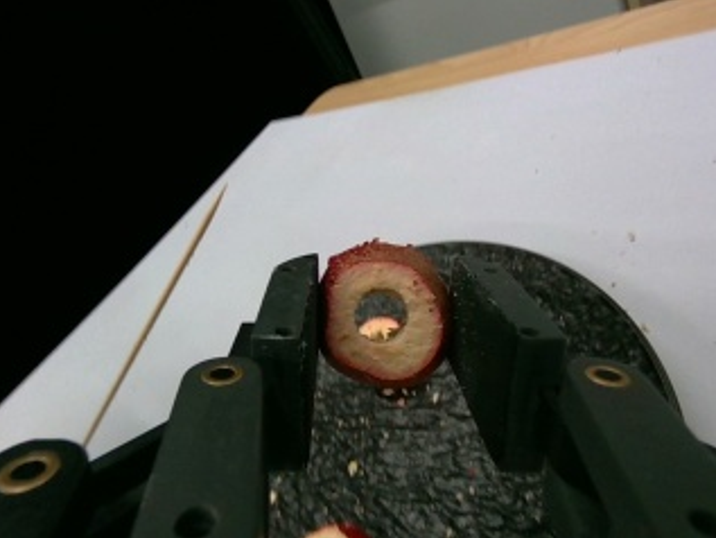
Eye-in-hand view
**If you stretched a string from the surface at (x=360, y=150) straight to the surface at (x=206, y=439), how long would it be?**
approx. 0.393 metres

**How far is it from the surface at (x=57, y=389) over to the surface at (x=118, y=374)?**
approx. 0.086 metres

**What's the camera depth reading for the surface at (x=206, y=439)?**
approx. 0.057 metres

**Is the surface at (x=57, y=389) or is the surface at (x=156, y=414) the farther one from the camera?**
the surface at (x=57, y=389)

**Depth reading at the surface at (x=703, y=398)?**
approx. 0.160 metres

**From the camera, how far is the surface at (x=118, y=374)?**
approx. 0.382 metres

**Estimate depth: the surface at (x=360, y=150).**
approx. 0.429 metres

